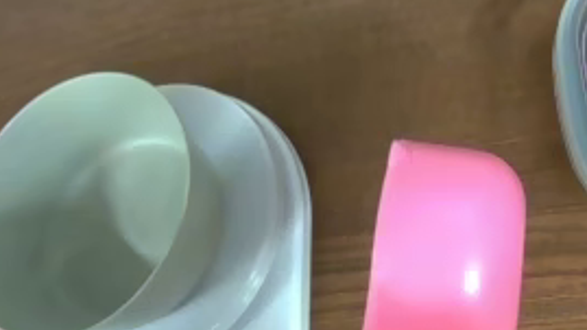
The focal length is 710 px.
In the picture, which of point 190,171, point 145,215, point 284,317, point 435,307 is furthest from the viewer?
point 145,215

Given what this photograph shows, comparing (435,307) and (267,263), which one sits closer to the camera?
(435,307)

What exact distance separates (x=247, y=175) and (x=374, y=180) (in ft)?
0.205

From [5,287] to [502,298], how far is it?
11.01 inches

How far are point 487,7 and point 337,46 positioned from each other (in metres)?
0.083

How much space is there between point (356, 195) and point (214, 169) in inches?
2.75

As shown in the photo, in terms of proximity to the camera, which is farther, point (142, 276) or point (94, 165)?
point (94, 165)

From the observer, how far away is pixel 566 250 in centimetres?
29.7

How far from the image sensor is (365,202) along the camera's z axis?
34.7 centimetres

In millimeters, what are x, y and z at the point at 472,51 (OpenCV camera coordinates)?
(91, -57, 352)

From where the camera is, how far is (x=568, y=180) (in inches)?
12.10

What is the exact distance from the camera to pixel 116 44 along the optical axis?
0.461 meters

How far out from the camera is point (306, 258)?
330 millimetres

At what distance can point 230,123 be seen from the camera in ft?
1.144

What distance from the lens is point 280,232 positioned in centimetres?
32.8

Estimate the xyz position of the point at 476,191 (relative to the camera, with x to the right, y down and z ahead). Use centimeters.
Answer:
(2.7, 0.4, 10.1)

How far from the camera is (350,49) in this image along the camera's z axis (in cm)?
38.4

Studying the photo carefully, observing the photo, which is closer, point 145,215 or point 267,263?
point 267,263

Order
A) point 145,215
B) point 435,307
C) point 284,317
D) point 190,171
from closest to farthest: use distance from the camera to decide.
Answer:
point 435,307
point 190,171
point 284,317
point 145,215

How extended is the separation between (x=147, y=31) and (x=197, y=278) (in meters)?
0.198

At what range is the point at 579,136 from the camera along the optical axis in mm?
240

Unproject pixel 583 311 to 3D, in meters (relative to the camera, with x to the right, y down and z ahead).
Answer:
(0.122, 0.062, 0.285)

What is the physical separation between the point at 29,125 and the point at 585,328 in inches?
10.47
